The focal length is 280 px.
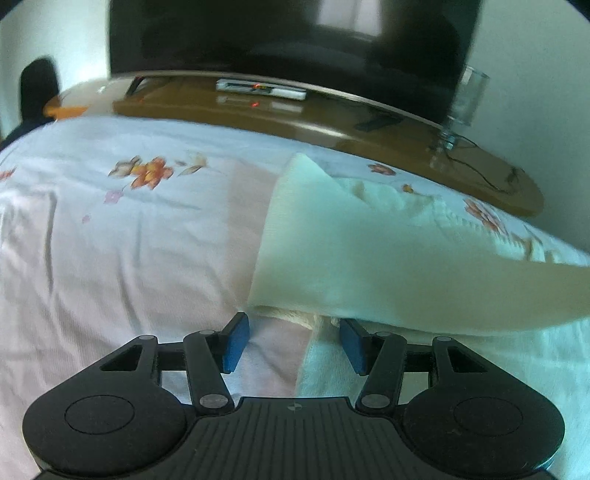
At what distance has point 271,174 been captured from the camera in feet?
0.850

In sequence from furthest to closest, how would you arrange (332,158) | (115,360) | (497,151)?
1. (497,151)
2. (332,158)
3. (115,360)

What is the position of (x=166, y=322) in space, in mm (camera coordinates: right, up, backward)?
(-72, -38, -143)

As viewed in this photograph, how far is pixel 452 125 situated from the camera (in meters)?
0.700

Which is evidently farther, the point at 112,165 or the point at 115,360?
the point at 112,165

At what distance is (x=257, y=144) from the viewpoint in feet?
0.994

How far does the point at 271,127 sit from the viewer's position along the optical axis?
2.083 ft

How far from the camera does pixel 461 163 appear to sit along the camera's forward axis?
637 millimetres

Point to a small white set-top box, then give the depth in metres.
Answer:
(260, 89), 0.690 metres

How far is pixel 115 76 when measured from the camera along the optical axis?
2.321 feet

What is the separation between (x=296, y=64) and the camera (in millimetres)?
604

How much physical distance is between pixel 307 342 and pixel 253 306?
0.037m

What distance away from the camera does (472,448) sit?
0.124ft

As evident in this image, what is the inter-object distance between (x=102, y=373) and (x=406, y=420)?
0.272ft

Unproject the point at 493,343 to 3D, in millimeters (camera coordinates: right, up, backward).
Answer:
(148, -65, -158)

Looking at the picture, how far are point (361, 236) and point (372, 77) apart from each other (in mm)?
597

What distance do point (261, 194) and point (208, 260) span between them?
0.085 m

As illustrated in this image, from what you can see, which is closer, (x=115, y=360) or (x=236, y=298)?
(x=115, y=360)
